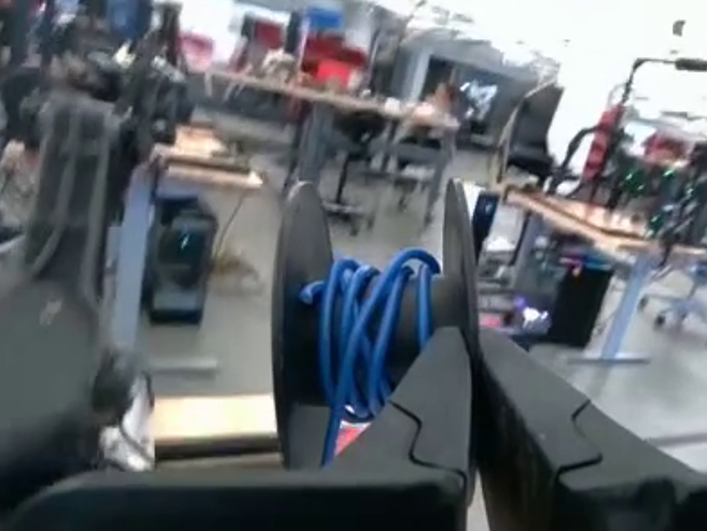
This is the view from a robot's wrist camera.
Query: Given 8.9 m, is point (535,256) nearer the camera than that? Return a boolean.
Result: True
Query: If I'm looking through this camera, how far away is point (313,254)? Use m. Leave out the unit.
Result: 0.14
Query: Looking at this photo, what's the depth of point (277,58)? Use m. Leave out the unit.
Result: 5.32
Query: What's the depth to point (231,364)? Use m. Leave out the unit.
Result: 2.74
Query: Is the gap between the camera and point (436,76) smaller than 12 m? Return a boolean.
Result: True
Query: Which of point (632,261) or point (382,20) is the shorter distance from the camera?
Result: point (632,261)
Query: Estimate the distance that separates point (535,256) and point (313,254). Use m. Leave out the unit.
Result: 3.71
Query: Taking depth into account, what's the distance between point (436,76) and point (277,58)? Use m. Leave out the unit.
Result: 1.46
